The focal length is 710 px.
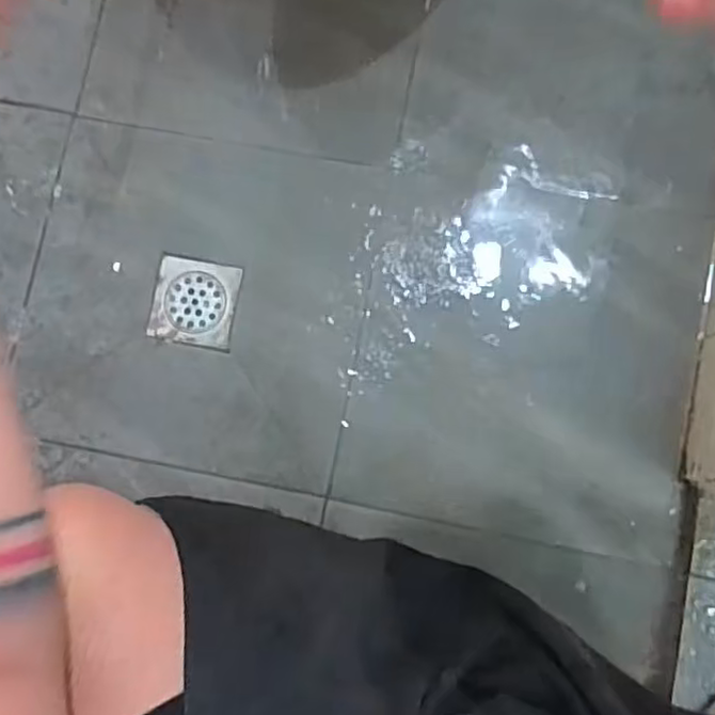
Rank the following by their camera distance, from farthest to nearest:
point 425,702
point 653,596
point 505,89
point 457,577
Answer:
point 505,89
point 653,596
point 457,577
point 425,702

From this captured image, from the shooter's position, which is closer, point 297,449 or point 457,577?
point 457,577

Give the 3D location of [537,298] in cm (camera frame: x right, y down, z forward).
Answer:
(20.6, -6.8, 81.7)

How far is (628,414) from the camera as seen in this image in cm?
79.7

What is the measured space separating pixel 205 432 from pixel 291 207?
287mm

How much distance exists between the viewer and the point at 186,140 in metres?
0.872

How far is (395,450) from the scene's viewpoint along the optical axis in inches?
32.31

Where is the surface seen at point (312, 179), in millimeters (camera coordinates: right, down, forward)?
(-55, -215, 860)

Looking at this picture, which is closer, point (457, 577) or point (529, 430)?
point (457, 577)

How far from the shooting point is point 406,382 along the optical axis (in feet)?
2.707

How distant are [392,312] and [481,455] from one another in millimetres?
194

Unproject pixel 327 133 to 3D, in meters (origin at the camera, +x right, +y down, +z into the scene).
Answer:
(-0.037, -0.272, 0.868)

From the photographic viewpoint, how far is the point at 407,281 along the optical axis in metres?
0.833

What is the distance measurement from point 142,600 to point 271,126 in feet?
2.071

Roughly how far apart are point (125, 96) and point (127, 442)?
0.428m

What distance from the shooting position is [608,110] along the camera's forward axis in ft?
2.751

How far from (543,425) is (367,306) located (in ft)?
0.795

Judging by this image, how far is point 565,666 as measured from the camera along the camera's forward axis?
0.540 metres

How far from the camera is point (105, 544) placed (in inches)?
16.00

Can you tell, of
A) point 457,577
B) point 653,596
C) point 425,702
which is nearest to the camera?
point 425,702

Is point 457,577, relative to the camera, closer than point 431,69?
Yes

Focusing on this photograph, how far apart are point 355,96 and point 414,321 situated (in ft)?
0.949

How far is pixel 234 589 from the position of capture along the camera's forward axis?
1.456 feet
